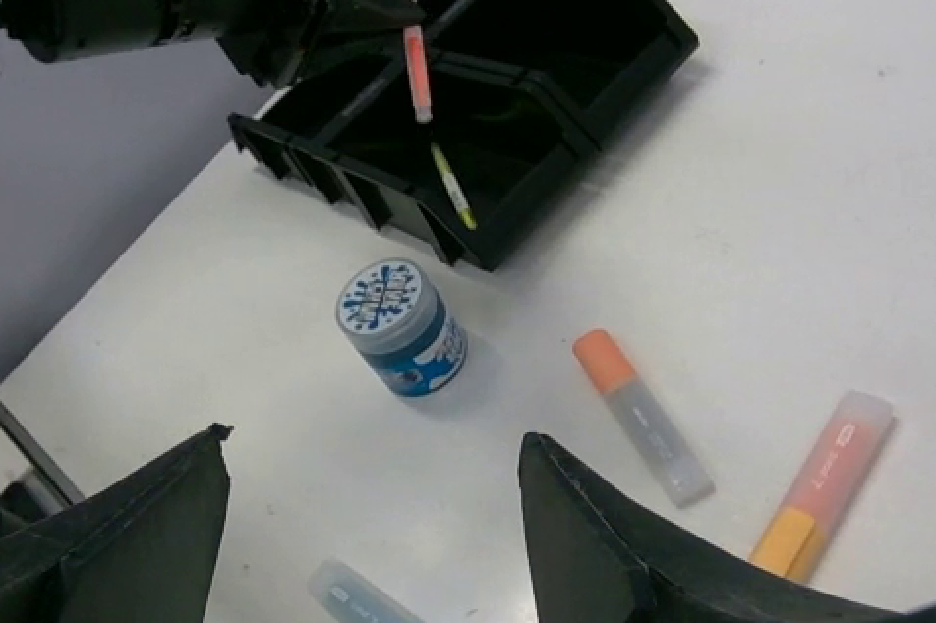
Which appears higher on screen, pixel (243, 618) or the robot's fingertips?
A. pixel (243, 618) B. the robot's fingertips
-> B. the robot's fingertips
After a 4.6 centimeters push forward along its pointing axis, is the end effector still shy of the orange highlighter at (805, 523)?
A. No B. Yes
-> B. Yes
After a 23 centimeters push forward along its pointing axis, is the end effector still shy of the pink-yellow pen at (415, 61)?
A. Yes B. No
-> A. Yes
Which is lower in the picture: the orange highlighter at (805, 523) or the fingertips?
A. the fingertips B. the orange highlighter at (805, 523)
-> B. the orange highlighter at (805, 523)
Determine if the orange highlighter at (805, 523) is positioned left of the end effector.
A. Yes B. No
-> B. No
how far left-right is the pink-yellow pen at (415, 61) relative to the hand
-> 1.2 centimeters right
